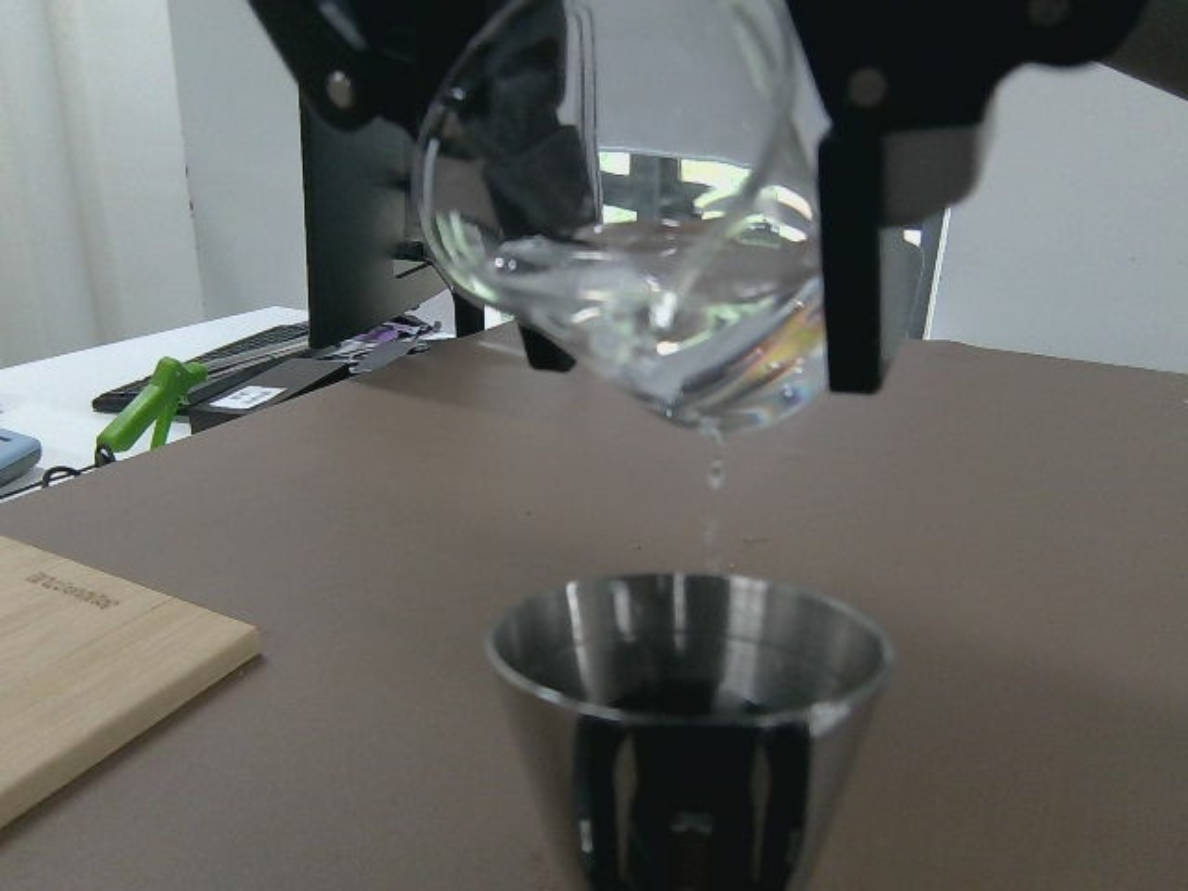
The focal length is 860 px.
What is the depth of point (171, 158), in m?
2.172
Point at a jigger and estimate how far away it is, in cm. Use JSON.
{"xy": [719, 780], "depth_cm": 8.9}
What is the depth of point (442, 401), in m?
0.898
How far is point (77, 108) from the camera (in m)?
2.205
